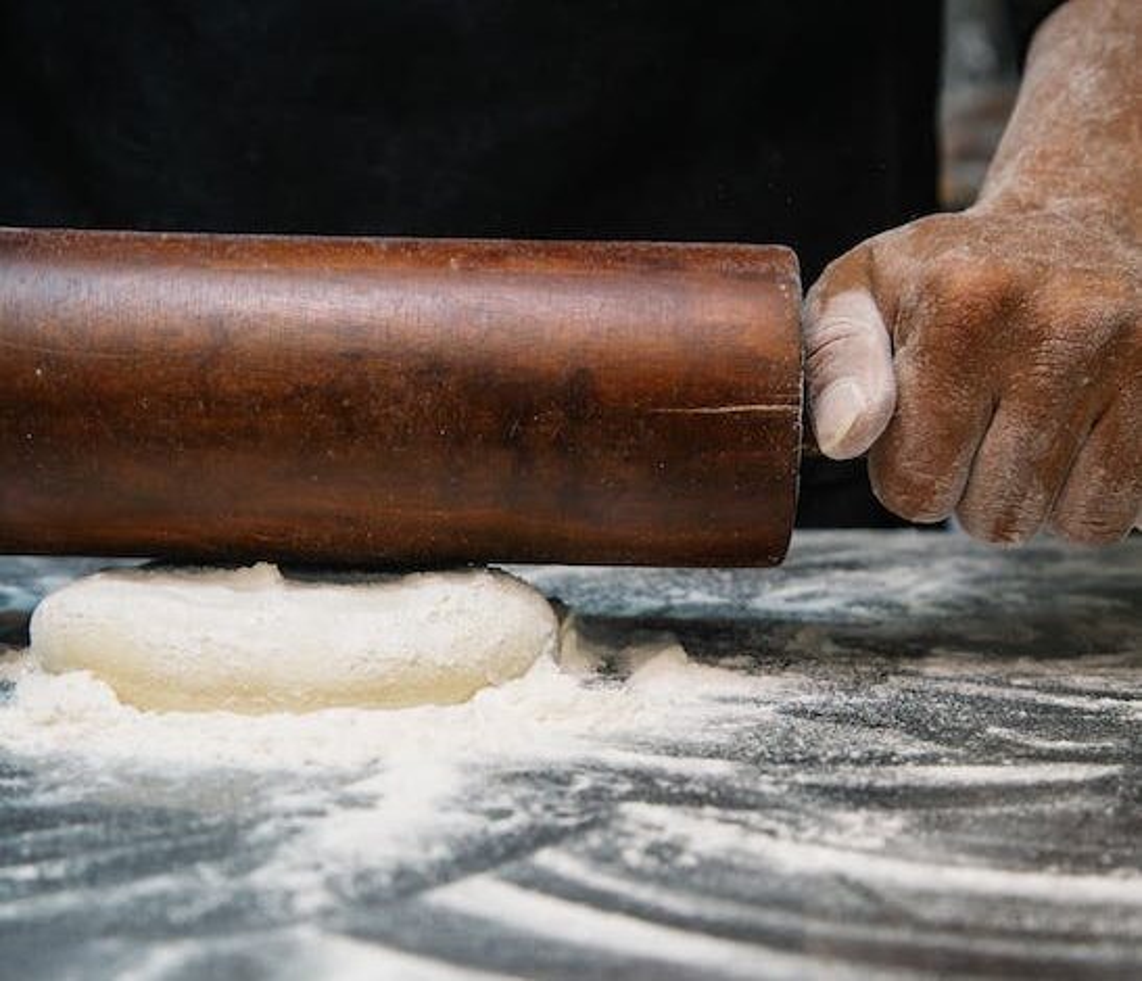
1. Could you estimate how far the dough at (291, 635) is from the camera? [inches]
Roughly 22.2 inches
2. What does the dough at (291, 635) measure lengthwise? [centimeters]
Roughly 13.3 centimeters
